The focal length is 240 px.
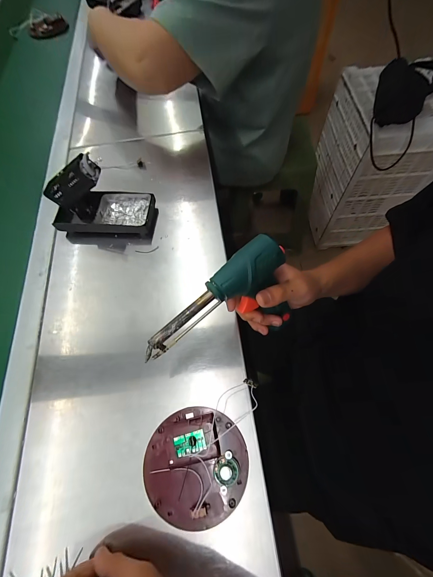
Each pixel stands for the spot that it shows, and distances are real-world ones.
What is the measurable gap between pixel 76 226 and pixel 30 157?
1019 mm

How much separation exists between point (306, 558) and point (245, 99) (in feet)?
4.63

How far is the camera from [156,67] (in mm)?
470

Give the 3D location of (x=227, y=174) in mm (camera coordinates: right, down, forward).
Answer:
(41, -357, 803)

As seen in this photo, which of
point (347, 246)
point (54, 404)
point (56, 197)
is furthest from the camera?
point (347, 246)

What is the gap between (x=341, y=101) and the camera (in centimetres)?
90.6

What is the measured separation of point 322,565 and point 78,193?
1.30 meters

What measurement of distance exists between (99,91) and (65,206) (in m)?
0.48

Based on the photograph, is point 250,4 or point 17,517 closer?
point 17,517

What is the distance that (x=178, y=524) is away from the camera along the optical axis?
0.807 ft

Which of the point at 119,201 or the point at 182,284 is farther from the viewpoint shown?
the point at 119,201

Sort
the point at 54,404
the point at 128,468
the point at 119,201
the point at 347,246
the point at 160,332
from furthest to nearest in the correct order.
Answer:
the point at 347,246, the point at 119,201, the point at 54,404, the point at 128,468, the point at 160,332

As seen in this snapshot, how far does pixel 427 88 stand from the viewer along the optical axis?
0.75 metres

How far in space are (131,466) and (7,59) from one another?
1.28m

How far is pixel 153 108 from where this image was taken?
2.028 feet

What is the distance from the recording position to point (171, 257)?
0.41m

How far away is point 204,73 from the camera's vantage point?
483 millimetres

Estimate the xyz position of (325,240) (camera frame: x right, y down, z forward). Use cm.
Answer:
(55.2, -22.6, 120.1)

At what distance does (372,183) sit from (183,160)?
2.287 ft

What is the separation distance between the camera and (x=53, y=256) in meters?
0.43

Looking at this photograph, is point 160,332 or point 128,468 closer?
point 160,332

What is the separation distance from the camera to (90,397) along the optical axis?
32.2cm

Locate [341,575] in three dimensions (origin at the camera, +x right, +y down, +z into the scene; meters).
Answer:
(0.428, 0.983, 0.723)
